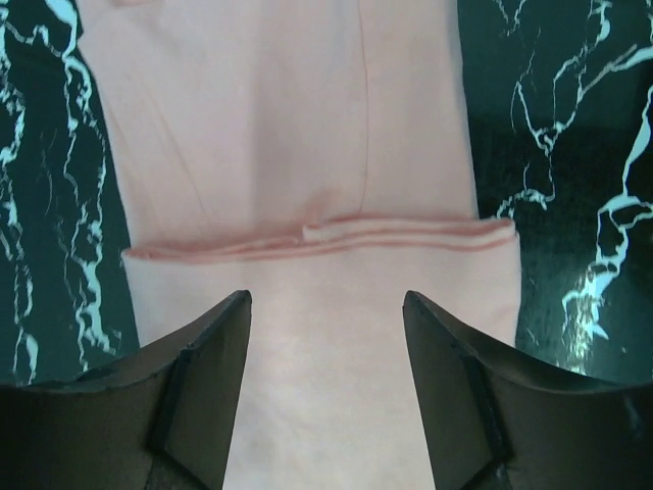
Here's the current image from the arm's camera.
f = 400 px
- is the stitched hem @ 327,233 closer than 9 centimeters to the camera
- nope
- Pick the nearer of the spot at 78,288 and the spot at 91,463. Answer in a sentence.
- Between the spot at 78,288 and the spot at 91,463, the one more in the foreground is the spot at 91,463.
- depth of the spot at 602,60
Answer in a sentence.
- The camera depth at the spot at 602,60 is 20.5 centimeters.
- How far apart are the stitched hem @ 327,233 and the spot at 78,288 in real space, point to point? Answer in a sentence.
- The stitched hem @ 327,233 and the spot at 78,288 sit about 18.3 centimeters from each other.
- the depth at the spot at 213,389? Answer in a sentence.
- The distance from the camera to the spot at 213,389 comes out to 10.5 centimeters.
- In three-dimensional space, how far apart are the spot at 400,161 and the spot at 602,60? Answer in a sentence.
- The actual distance between the spot at 400,161 and the spot at 602,60 is close to 11.5 centimeters.
